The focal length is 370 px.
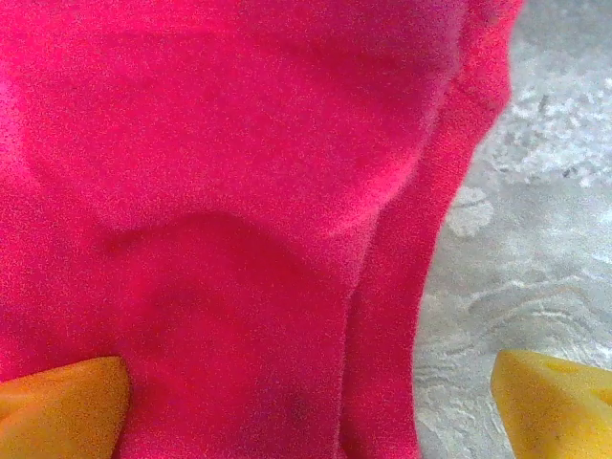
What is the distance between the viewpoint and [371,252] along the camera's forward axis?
90 mm

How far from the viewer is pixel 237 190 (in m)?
0.08

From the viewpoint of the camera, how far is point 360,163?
0.08m

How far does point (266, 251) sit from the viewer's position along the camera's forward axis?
88 mm

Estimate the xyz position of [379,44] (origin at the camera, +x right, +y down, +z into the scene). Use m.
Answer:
(0.015, -0.039, 0.077)

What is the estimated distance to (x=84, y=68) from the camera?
3.13 inches

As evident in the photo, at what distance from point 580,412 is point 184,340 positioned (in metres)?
0.08

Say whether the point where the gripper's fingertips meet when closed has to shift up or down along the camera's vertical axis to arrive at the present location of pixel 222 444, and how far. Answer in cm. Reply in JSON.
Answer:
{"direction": "down", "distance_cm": 1.9}

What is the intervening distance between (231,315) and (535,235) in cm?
7.7

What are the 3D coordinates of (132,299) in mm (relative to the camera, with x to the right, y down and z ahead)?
(-43, 17, 91)

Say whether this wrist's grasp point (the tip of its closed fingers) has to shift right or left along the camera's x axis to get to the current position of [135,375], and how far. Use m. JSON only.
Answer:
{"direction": "left", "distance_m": 0.045}

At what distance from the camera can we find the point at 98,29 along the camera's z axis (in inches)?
3.05

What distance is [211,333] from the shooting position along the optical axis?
9.3 centimetres

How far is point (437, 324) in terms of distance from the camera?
0.10 metres

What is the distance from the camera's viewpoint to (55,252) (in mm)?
88

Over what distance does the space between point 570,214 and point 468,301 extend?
1.27 inches

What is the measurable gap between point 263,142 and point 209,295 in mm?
38

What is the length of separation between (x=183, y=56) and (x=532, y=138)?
0.08 metres

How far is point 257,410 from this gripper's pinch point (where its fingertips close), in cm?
1.7

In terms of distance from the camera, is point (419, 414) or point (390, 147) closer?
point (390, 147)

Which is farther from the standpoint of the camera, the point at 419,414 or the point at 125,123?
the point at 419,414

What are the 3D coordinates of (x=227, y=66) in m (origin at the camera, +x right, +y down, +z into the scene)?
(-0.017, -0.035, 0.080)

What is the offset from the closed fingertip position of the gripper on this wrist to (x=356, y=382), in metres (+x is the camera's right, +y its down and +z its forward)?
(0.012, 0.005, 0.005)

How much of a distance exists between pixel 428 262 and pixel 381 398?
40 millimetres
